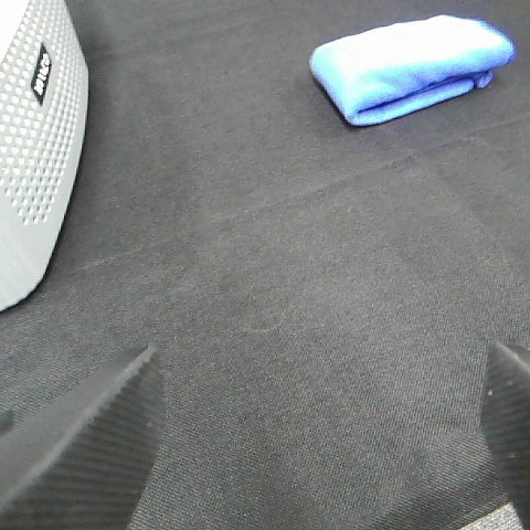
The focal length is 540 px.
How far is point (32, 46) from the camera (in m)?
0.424
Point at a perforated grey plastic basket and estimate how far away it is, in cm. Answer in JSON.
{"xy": [17, 167], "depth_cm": 38.7}
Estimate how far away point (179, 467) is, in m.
0.342
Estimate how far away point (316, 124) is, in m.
0.547
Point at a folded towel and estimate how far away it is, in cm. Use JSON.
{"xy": [413, 64], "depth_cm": 52.8}
